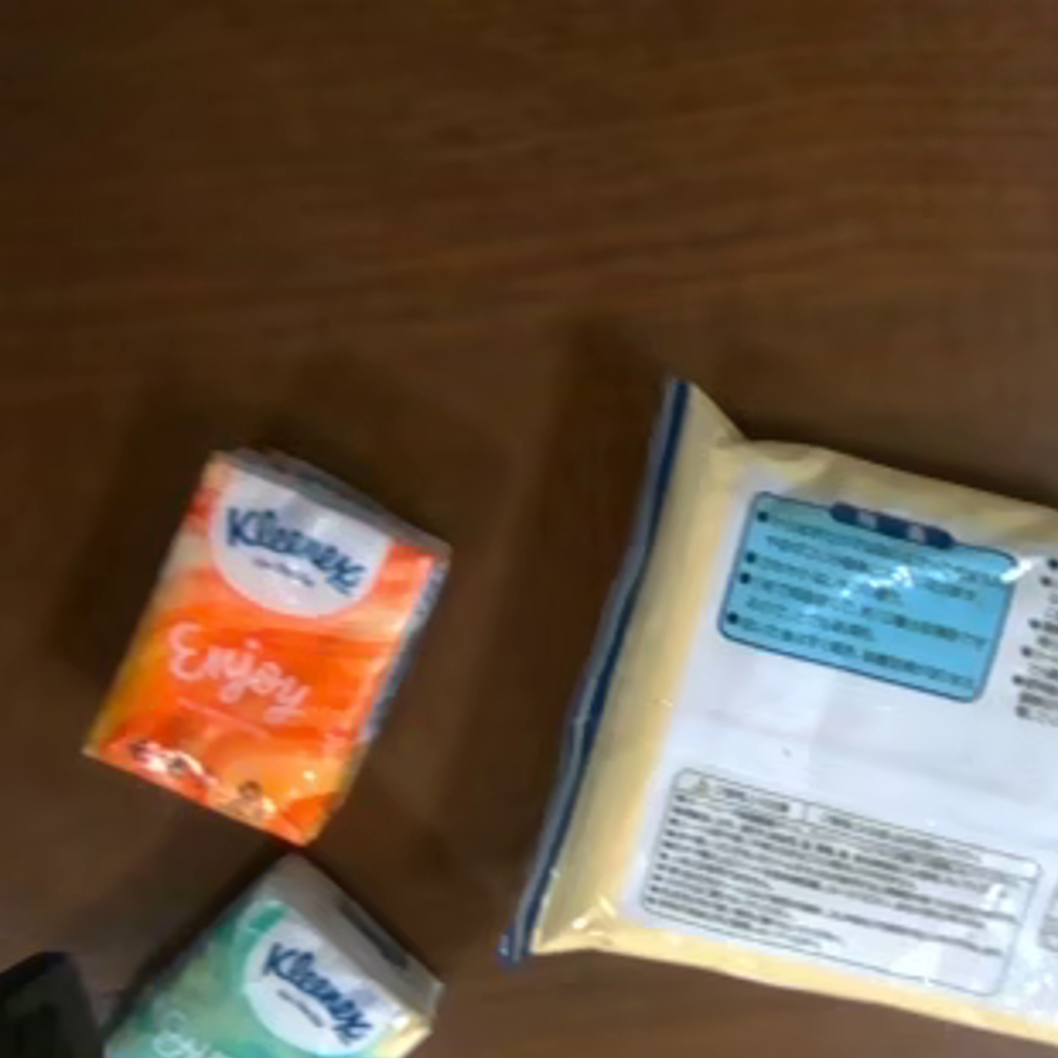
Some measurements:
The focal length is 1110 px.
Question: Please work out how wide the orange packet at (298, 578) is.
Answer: 5.3 centimeters

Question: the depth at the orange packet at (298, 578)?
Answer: 23.4 centimeters

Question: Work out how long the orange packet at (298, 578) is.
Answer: 7.6 centimeters

